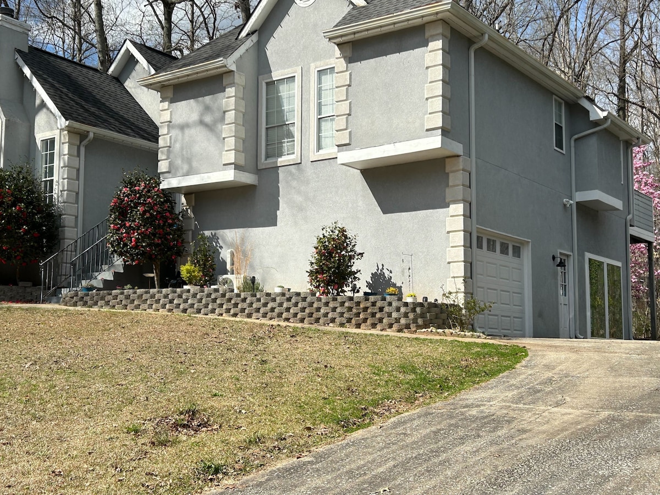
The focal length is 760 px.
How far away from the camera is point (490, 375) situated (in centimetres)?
938

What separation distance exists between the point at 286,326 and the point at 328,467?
687 cm

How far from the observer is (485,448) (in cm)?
624

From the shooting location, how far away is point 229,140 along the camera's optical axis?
16859mm

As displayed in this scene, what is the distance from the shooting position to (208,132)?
17.2m

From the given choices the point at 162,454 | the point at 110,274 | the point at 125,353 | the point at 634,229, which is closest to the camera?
the point at 162,454

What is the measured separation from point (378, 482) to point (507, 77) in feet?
41.2

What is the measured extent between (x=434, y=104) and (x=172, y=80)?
6.84 metres

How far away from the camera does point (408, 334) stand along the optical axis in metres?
12.9

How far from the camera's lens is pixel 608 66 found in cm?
2780

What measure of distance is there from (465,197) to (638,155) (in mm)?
17700

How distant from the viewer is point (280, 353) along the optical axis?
10.3m

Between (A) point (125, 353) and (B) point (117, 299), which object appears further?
(B) point (117, 299)

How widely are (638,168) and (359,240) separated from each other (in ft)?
58.4

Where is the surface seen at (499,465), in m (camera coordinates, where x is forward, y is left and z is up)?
(5.80, -1.28, -1.66)

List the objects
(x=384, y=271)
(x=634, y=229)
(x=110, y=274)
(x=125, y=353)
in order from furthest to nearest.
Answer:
(x=634, y=229)
(x=110, y=274)
(x=384, y=271)
(x=125, y=353)

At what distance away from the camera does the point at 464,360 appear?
10.3m

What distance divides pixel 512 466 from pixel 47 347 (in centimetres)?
701

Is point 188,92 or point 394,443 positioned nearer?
point 394,443

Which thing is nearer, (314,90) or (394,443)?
(394,443)

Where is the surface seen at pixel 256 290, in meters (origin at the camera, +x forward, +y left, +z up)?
(16.56, 1.59, -0.92)

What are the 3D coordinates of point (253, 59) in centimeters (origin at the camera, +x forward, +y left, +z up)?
(1750, 174, 430)

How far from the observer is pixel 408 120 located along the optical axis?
1424 cm
